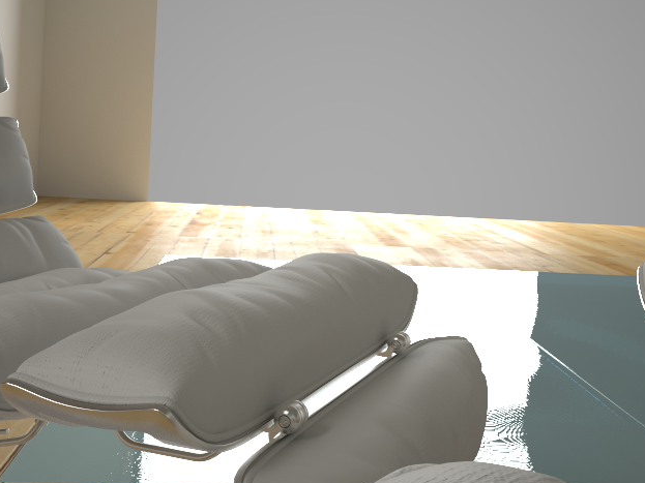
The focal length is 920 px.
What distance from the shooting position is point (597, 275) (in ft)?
12.6

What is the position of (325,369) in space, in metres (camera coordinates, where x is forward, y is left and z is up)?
(0.78, 0.00, -0.11)

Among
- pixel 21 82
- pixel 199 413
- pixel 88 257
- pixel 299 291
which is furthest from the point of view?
pixel 21 82

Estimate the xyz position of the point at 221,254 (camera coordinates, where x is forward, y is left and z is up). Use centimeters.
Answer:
(383, 42, -5)

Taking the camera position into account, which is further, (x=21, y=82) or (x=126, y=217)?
(x=21, y=82)

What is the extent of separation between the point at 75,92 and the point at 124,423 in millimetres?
5934

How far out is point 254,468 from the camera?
0.61 m

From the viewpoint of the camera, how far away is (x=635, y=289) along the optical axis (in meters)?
3.52

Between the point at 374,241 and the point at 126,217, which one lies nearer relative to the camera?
the point at 374,241

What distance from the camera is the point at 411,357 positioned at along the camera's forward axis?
3.07 feet

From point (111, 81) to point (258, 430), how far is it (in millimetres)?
5831

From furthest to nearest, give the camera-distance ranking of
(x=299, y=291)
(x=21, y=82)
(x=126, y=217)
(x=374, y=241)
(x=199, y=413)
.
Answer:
(x=21, y=82) > (x=126, y=217) > (x=374, y=241) > (x=299, y=291) > (x=199, y=413)

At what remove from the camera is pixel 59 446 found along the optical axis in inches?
58.9

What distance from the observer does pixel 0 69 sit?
1213mm

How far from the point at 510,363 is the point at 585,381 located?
19 centimetres

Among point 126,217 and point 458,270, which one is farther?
point 126,217

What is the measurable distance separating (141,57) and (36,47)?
673mm

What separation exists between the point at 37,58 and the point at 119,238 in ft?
7.77

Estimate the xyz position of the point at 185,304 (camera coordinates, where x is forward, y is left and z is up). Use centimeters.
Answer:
(66, 10, -4)

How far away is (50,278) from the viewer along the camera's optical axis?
102 cm

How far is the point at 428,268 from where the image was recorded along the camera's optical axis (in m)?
3.77

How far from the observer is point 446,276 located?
11.7 ft

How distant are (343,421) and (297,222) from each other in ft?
15.4
